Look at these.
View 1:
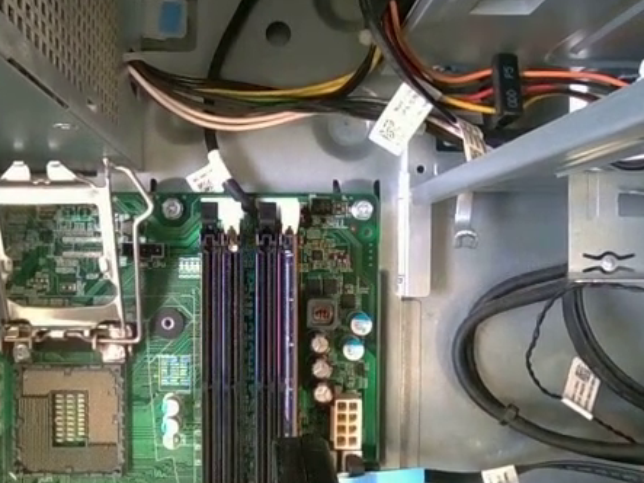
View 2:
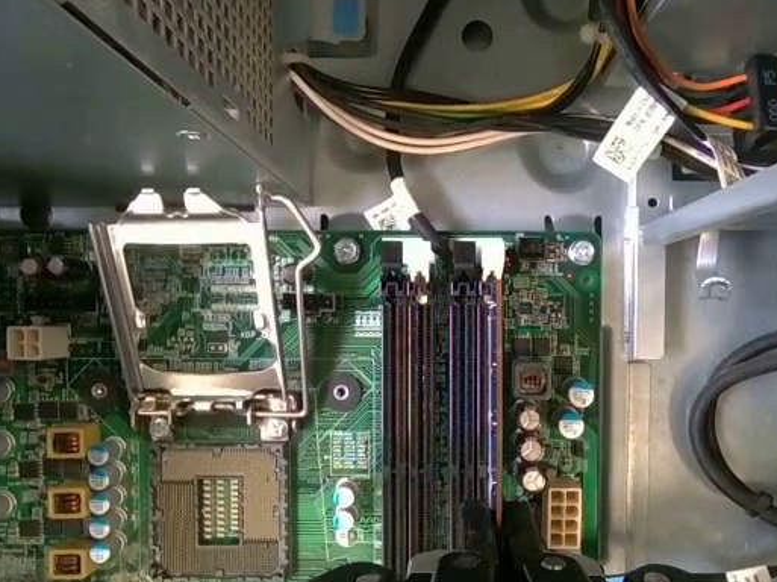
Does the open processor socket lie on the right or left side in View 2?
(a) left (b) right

a

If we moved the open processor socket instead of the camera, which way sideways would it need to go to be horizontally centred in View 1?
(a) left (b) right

b

